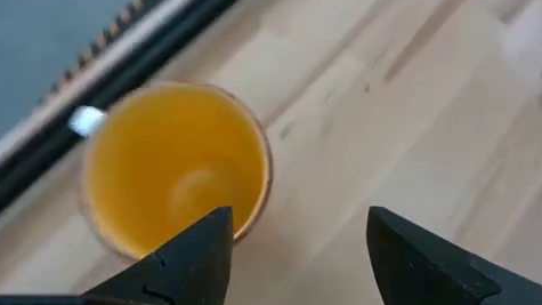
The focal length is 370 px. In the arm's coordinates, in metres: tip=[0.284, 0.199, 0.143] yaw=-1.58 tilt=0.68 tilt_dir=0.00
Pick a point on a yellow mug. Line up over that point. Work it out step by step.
Yellow mug: at (192, 181)
Where the gripper would land: (288, 260)
Offset right in the picture ~ -0.065 m
Offset up in the picture ~ 0.050 m
Picture right, in the arm's axes = (cos(yaw), sin(yaw)) = (cos(-1.58), sin(-1.58)) = (-0.009, -1.000)
Picture up, in the arm's axes = (-sin(yaw), cos(yaw)) = (1.000, -0.009)
Move = offset right * picture right + offset up * picture up = -0.065 * (-0.009, -1.000) + 0.050 * (1.000, -0.009) = (0.051, 0.065) m
Target = tip + move = (0.284, 0.199) + (0.051, 0.065) = (0.335, 0.264) m
Distance to move = sqrt(0.051**2 + 0.065**2) = 0.083 m
Lined up to begin with (within 0.02 m)? 0.083 >= 0.02, so no
